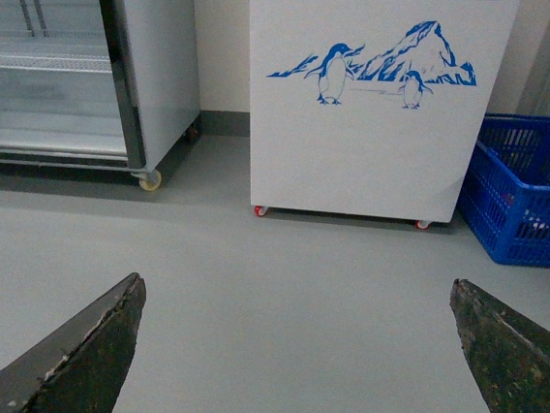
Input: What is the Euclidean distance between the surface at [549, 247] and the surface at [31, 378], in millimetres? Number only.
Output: 1030
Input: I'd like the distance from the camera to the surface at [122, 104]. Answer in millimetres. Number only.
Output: 859
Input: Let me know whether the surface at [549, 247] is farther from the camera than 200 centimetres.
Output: No
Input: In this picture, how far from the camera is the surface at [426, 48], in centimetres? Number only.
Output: 74
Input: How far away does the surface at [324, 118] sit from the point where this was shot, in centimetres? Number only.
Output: 85
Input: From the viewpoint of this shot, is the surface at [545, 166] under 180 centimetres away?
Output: Yes
